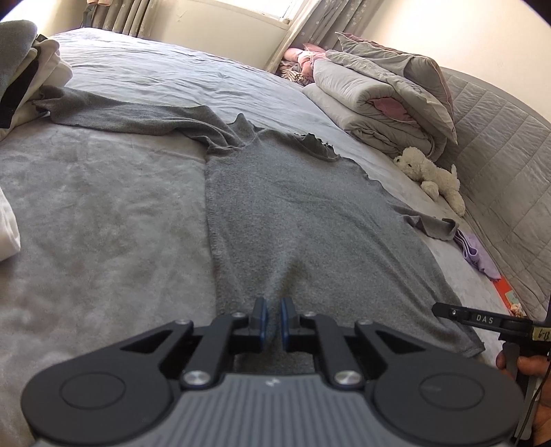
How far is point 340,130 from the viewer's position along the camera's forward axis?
80.9 centimetres

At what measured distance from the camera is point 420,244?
1.275 ft

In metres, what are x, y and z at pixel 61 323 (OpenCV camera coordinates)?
(-0.122, 0.047, 0.106)

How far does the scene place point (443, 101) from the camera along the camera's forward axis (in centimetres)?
79.8

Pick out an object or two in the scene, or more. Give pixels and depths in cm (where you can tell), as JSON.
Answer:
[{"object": "grey long-sleeved shirt", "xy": [293, 206], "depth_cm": 29.9}, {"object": "padded headboard", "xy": [499, 155]}, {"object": "bed", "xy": [103, 206], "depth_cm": 17.8}]

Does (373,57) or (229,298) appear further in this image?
(373,57)

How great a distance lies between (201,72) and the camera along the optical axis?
2.305 ft

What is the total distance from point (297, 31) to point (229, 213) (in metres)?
2.462

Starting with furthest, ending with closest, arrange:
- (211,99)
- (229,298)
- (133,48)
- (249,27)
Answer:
(249,27), (133,48), (211,99), (229,298)

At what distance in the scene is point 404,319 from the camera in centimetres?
23.7

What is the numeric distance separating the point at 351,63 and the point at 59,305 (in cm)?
126.9

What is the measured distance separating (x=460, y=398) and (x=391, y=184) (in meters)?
0.655

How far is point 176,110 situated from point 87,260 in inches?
12.47

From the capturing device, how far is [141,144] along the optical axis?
0.261m

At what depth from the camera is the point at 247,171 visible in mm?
307

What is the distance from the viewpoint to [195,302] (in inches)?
6.35

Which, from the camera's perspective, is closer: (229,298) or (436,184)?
(229,298)

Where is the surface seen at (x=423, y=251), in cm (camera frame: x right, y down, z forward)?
(25.3, 1.6, 37.6)
